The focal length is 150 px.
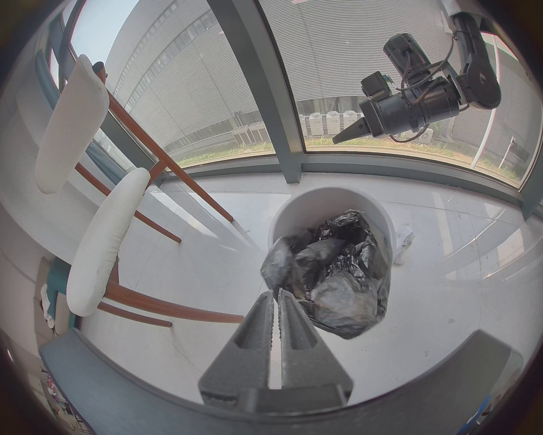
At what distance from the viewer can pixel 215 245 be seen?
62.8 centimetres

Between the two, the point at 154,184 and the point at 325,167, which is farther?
the point at 154,184

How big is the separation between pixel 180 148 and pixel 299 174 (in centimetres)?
93.8

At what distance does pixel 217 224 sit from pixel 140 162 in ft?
4.03

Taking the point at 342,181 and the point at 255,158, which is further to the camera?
the point at 255,158

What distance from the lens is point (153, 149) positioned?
32.9 centimetres

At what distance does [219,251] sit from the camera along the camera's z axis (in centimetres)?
60.1

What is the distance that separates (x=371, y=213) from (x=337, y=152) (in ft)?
1.56

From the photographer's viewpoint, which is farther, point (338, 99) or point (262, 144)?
point (262, 144)

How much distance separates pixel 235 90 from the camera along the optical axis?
0.51 meters

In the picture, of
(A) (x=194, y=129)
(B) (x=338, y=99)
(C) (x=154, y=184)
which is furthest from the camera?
(C) (x=154, y=184)

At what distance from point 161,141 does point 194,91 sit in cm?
62.9

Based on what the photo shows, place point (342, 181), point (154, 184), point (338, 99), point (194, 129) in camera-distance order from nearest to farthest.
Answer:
point (338, 99) < point (342, 181) < point (194, 129) < point (154, 184)

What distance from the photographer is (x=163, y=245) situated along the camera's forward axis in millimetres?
763

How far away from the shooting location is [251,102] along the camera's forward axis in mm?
555

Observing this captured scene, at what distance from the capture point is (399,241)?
1.268 ft

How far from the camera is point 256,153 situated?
2.675 feet

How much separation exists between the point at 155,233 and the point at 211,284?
2.284 ft

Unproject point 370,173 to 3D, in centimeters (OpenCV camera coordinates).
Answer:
(42.8, -19.3, 55.0)

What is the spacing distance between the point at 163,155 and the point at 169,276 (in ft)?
1.89

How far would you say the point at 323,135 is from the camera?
0.58m

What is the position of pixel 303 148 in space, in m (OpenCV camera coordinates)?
(0.156, -0.332, 0.656)

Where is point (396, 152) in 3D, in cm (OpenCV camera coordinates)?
(55.4, -28.9, 49.2)
